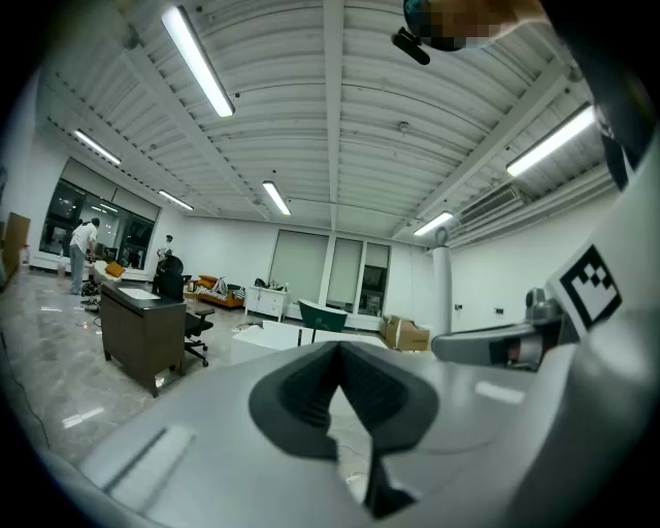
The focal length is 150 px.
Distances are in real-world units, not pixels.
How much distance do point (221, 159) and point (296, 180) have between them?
1298mm

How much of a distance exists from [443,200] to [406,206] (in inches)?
27.79

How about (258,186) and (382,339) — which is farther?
(382,339)

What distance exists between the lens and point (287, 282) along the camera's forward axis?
163.01 inches

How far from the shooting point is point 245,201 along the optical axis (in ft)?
11.24

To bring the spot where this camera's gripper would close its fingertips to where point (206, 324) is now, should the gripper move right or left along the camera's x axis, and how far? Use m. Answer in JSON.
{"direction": "left", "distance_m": 1.416}

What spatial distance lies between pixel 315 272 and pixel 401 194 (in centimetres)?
285.2

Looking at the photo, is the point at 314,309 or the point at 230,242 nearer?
the point at 314,309

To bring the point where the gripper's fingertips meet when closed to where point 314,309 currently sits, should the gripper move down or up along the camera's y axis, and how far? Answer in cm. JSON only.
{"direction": "down", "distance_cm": 96.4}

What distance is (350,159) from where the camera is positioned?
6.089 feet

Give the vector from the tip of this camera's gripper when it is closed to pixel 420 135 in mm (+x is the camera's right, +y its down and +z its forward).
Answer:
(929, -1437, 1152)

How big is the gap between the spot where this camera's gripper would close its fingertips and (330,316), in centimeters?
341.7

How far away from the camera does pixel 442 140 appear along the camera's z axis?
122.1 centimetres

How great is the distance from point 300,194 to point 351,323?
3.33m

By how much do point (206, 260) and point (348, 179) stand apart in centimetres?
474.5

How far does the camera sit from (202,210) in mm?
4072

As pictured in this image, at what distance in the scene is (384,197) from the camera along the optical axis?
2605 millimetres

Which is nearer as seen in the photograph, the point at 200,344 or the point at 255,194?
the point at 200,344

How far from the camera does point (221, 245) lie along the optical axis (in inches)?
163.71

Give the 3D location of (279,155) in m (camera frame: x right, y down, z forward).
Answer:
(-0.767, -1.548, 1.889)

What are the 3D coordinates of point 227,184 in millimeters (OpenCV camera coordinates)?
(-2211, -1650, 2649)

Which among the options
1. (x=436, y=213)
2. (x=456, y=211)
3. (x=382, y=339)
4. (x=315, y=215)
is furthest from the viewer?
(x=315, y=215)

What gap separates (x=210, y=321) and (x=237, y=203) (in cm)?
292.7

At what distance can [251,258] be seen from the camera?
4.14 metres

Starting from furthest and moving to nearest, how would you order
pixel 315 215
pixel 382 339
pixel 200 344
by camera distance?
pixel 315 215
pixel 382 339
pixel 200 344

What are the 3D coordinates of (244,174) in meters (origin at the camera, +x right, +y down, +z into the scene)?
(-1.606, -1.604, 2.359)

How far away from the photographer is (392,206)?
2.87m
